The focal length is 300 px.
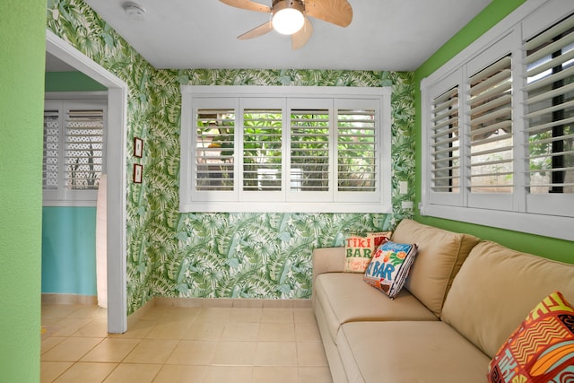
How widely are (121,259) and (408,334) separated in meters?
2.42

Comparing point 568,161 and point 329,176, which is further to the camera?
point 329,176

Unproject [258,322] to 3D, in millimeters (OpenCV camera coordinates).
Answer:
(-278, 1287, 2906)

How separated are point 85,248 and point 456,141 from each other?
4035 mm

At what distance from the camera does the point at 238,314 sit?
3.10 metres

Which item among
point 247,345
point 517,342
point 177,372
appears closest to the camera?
point 517,342

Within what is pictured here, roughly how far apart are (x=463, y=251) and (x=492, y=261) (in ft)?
1.06

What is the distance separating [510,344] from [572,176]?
1078 mm

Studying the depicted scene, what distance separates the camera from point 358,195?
3.29 meters

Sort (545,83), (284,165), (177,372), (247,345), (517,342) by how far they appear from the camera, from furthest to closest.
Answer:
1. (284,165)
2. (247,345)
3. (177,372)
4. (545,83)
5. (517,342)

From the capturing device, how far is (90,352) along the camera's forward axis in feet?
7.79

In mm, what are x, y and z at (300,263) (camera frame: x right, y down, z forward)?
(154, 793, 3268)

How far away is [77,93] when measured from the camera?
3371 millimetres

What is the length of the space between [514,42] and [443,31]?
746mm

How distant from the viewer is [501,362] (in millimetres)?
1095

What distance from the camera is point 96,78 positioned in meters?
2.46

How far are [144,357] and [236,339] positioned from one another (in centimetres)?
72

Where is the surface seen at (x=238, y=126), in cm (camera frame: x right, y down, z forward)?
(-54, -71, 327)

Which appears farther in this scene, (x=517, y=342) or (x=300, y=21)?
(x=300, y=21)

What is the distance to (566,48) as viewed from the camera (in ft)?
5.41

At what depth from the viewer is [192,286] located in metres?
3.27

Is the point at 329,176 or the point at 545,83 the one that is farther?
the point at 329,176

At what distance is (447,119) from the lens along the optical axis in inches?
109
